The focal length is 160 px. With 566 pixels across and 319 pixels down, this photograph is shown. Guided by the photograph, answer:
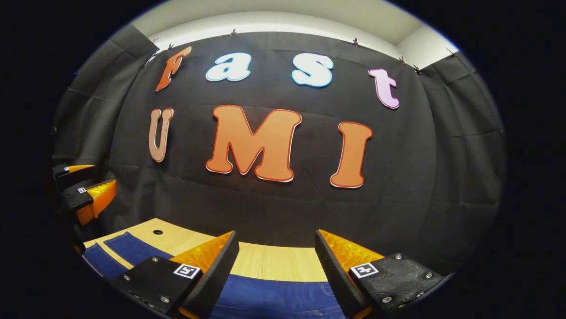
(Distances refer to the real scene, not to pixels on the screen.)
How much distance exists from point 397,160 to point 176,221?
4.254 ft

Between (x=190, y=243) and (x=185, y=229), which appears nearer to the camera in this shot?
(x=190, y=243)

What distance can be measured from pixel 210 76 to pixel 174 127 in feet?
1.19

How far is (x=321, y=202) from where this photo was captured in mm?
679

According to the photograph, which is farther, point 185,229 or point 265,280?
point 185,229

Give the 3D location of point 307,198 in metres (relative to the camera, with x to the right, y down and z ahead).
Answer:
(0.114, 0.199, 0.676)

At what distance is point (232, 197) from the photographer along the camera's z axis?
671 mm

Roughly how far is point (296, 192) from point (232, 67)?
2.579 feet

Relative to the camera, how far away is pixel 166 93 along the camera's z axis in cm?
63.4

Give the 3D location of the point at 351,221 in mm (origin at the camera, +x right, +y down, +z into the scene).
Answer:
(359, 357, 693)

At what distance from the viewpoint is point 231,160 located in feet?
2.17

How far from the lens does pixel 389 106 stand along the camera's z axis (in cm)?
68.0

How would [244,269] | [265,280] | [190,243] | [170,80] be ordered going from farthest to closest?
1. [170,80]
2. [190,243]
3. [244,269]
4. [265,280]

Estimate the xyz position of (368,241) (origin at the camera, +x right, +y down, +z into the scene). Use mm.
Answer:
(512, 537, 702)

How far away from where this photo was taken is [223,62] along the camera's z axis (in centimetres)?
66.7

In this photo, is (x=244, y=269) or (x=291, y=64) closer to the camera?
(x=244, y=269)

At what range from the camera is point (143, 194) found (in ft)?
2.16

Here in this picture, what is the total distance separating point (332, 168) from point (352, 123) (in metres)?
0.26

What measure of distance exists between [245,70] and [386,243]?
4.464 feet

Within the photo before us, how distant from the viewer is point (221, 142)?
0.65 m

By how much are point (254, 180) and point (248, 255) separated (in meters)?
0.39

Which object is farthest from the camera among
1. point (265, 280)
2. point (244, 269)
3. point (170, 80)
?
point (170, 80)

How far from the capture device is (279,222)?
0.68 metres
